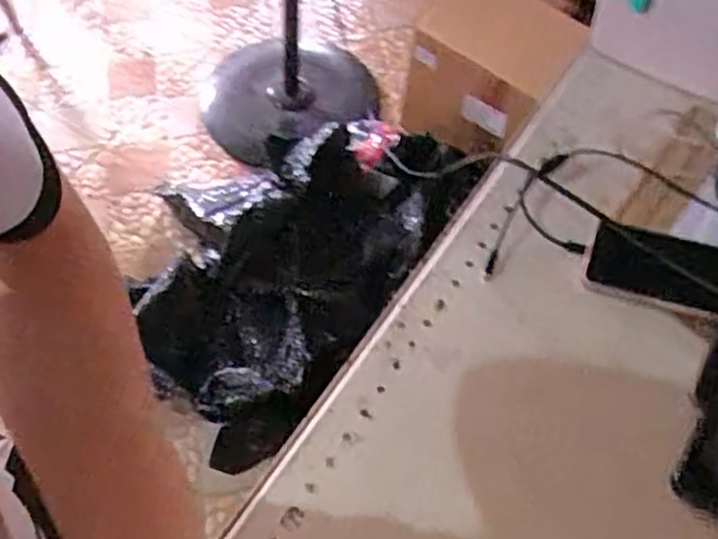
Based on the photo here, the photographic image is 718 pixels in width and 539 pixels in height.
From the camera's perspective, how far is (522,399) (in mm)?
630

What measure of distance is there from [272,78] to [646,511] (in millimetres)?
1526

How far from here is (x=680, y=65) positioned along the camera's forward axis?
82.8 centimetres

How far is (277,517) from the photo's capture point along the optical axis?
0.565 metres

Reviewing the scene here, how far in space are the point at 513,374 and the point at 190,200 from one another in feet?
3.596

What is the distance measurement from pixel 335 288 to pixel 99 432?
1.152 metres

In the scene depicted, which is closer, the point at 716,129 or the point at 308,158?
the point at 716,129

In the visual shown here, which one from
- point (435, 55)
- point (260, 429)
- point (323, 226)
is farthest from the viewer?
point (435, 55)

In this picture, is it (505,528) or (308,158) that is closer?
(505,528)

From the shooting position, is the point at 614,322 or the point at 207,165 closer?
the point at 614,322

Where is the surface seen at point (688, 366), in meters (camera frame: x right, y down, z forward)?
(0.279, 0.082, 0.647)

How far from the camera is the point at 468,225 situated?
72.4 centimetres

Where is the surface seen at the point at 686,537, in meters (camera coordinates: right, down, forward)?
(0.244, 0.200, 0.563)

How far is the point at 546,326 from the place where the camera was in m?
0.670

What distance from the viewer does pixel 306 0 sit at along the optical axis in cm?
211.7

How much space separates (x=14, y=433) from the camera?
340 millimetres

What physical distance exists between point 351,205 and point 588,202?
0.851m

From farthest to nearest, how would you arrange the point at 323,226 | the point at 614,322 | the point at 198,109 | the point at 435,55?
the point at 198,109, the point at 435,55, the point at 323,226, the point at 614,322

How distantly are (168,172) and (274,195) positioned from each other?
0.415 m

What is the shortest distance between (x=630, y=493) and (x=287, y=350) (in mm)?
934

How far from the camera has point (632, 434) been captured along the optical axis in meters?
0.613

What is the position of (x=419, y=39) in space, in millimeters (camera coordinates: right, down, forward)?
(137, -520, 1739)

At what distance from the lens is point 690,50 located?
0.810 meters
